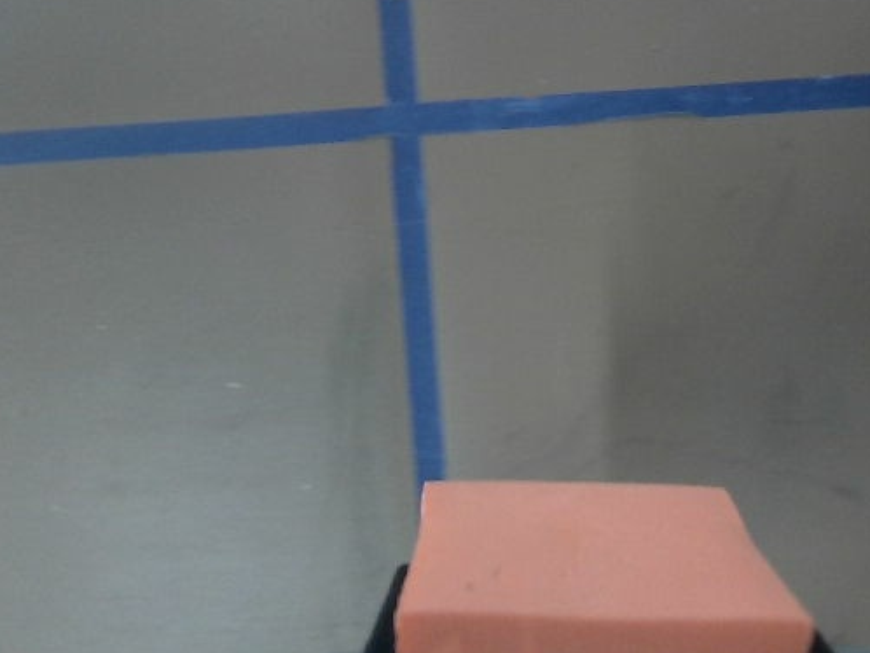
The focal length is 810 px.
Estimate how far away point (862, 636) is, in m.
0.259
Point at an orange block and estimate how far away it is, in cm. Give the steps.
Position in the image: (563, 604)
Edges: (399, 604), (799, 604)
Size in pixels = 799 − 399 = 400 px
Physical size ≈ 5.9 cm
Distance = focal length × physical size ÷ size in pixels = 810 × 5.9 ÷ 400 = 11.9 cm
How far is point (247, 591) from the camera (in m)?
0.263
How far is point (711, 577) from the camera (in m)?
0.129
